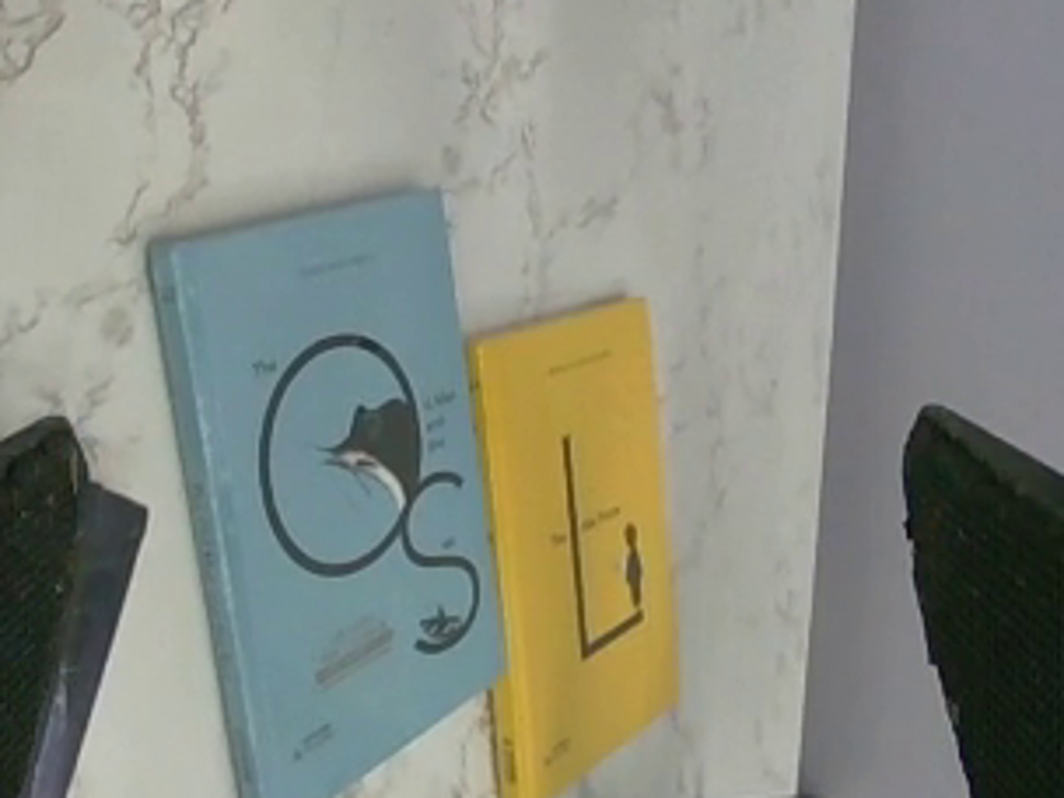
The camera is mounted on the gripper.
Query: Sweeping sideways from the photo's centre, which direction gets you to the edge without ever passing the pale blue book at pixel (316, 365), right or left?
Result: right
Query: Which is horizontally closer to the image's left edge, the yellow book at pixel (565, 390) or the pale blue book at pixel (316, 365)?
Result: the pale blue book
